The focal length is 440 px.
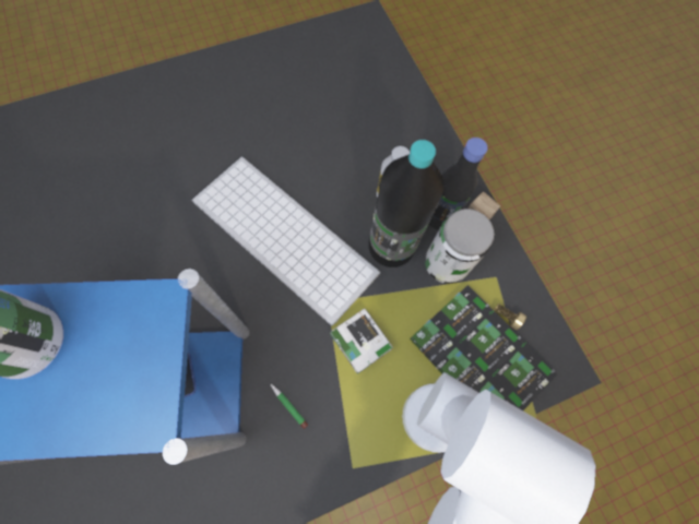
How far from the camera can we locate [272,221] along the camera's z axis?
32.47 inches

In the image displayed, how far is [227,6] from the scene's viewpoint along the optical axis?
196.1cm

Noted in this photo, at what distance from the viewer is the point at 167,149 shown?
0.890 meters

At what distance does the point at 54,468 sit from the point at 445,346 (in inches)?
25.54

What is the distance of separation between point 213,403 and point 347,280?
301mm

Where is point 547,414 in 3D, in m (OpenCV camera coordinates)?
(0.634, 0.487, 1.419)

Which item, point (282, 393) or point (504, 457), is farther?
point (282, 393)

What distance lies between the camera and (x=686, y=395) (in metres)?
1.454

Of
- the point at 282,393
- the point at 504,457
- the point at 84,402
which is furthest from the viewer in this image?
the point at 282,393

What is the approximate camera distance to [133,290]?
0.473 metres

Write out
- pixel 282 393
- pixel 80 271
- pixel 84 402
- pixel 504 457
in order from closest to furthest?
pixel 504 457 → pixel 84 402 → pixel 282 393 → pixel 80 271

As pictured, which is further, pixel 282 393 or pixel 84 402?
pixel 282 393

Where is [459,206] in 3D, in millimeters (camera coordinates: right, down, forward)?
(187, -94, 758)

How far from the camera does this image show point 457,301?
782mm

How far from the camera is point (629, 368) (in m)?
1.478

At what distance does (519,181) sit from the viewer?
1.707 meters

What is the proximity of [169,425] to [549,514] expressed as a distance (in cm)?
33.6

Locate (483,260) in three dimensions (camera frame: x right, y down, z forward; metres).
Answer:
(0.250, -0.003, 0.831)

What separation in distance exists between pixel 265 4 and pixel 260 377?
1825 millimetres

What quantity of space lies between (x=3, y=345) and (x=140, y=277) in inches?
17.07

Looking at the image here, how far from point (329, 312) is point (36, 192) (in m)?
0.609

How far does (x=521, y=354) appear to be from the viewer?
2.476 feet
